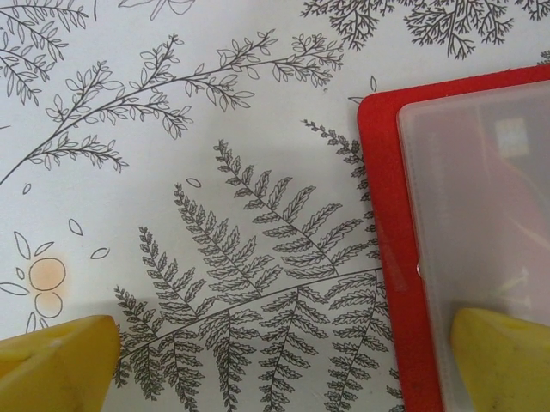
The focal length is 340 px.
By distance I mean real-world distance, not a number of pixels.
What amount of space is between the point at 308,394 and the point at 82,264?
84 mm

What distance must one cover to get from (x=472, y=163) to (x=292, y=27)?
71mm

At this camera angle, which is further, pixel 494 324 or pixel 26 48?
pixel 26 48

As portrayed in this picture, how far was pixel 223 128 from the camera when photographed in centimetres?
10.9

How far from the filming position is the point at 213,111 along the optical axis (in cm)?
11.0

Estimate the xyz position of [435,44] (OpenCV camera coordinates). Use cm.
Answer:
(5.0, -5.2, 10.6)

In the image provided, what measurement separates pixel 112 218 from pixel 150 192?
0.016 metres

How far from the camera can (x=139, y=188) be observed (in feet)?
0.361

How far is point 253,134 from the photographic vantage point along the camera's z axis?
0.355ft

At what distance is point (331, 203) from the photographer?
0.345 ft

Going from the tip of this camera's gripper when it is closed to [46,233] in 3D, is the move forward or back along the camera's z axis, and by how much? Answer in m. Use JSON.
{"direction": "forward", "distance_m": 0.018}

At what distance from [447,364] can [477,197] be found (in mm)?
51

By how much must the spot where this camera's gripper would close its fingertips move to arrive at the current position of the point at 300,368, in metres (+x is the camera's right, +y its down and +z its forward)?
(0.005, 0.016, 0.009)

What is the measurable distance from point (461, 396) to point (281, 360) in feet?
0.179

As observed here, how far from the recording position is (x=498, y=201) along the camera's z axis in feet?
0.321

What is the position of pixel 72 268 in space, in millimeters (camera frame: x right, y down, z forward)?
(-68, 20, 110)

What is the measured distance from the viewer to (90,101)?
0.371 feet

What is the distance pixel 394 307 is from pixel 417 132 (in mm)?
53

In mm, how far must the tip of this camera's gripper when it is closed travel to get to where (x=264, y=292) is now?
15

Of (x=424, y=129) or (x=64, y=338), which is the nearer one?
(x=64, y=338)

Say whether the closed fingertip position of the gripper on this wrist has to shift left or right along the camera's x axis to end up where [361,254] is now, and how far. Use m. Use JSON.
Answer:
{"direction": "right", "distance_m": 0.024}

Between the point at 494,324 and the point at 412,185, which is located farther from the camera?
the point at 412,185

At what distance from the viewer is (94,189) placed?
111mm

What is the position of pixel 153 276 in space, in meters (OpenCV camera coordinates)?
(-0.040, 0.023, 0.108)

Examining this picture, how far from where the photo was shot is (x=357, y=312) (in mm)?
103
